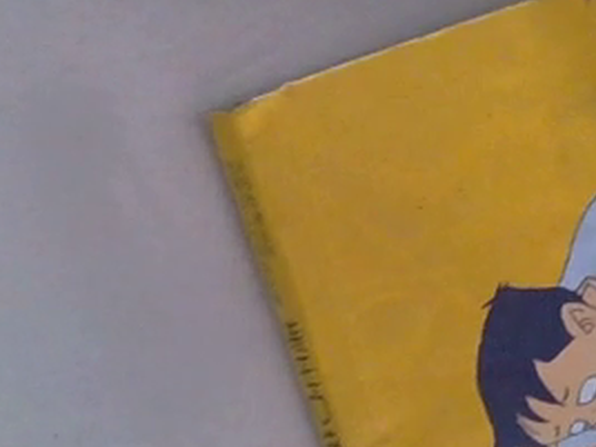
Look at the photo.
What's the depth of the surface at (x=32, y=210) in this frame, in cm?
14.6
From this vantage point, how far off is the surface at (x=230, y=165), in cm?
15.4
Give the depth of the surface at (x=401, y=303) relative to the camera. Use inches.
6.2
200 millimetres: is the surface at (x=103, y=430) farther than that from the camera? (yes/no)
no
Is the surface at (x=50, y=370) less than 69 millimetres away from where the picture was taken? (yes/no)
no
